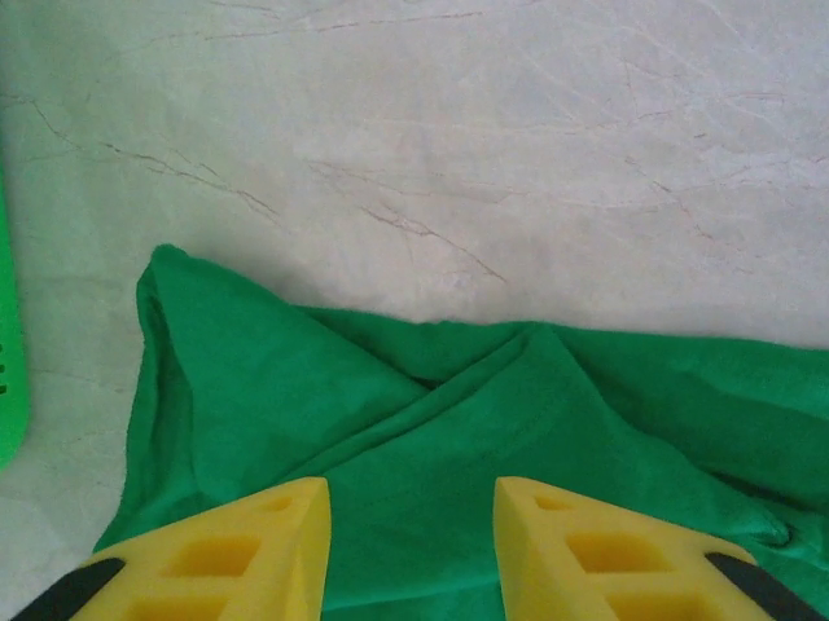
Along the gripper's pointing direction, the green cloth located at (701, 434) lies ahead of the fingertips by 4.9 centimetres.
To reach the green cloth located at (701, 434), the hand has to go right.
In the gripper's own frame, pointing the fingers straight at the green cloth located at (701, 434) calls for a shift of 8.6 centimetres to the right and 2.5 centimetres down.
